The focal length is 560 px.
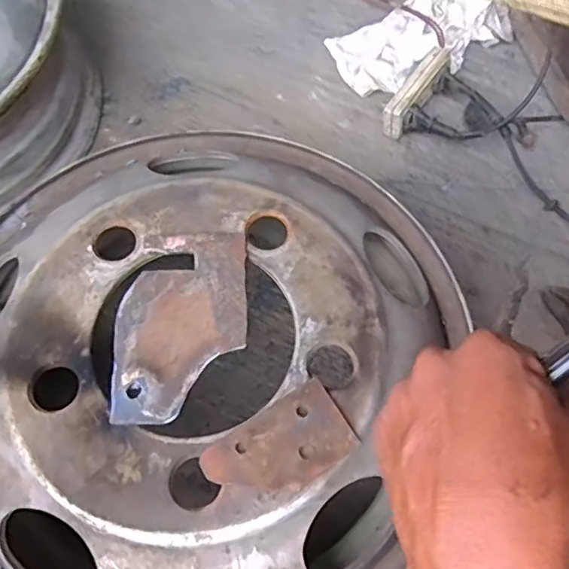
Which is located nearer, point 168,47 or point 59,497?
point 59,497

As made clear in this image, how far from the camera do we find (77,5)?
0.82 meters

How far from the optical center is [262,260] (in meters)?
0.44

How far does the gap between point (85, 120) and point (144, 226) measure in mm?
367

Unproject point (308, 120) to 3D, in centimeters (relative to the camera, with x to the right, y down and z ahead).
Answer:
(3.3, -22.5, 77.4)

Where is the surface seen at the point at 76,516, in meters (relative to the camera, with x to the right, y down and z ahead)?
(-0.135, 0.150, 0.364)

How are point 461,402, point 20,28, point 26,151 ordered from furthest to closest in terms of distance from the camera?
point 26,151
point 20,28
point 461,402

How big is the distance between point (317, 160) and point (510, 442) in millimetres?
379

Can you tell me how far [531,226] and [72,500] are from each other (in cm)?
60.6

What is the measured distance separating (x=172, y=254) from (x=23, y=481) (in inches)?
7.47

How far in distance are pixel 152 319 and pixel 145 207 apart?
0.10m

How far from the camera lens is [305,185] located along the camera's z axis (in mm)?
495

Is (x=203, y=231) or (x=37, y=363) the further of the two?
(x=203, y=231)

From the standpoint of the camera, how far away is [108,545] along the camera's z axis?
361mm

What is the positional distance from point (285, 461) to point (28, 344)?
0.671 ft

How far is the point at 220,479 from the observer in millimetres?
368

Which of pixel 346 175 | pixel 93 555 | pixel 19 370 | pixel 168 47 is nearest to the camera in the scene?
pixel 93 555

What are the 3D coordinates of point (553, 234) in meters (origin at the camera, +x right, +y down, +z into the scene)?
(0.337, -0.063, 0.704)

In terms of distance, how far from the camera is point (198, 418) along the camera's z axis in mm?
614

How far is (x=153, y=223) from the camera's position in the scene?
17.96 inches

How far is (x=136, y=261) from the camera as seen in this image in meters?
0.44

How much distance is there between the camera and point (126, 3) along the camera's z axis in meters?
0.84
